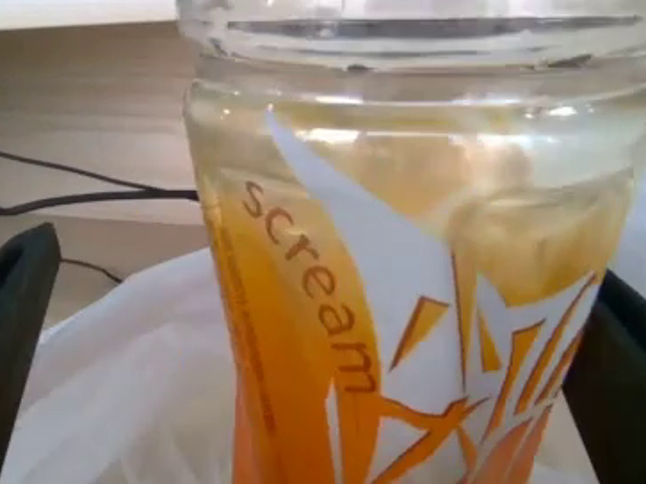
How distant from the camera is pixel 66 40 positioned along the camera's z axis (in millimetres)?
362

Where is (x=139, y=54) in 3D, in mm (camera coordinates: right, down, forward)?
(-116, -119, 361)

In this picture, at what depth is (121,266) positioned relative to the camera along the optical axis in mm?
339

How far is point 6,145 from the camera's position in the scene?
40.9 centimetres

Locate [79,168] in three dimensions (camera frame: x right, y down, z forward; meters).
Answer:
(-0.177, -0.054, 0.407)

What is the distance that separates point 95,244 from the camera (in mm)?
367

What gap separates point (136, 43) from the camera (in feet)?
1.172

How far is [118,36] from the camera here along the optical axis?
0.357 m

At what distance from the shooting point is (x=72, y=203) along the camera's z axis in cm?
40.3

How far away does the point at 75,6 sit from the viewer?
0.304 meters

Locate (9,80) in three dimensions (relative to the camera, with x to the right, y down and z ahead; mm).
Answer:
(-216, -112, 382)

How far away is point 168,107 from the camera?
1.234 feet

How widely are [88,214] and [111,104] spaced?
0.080 m
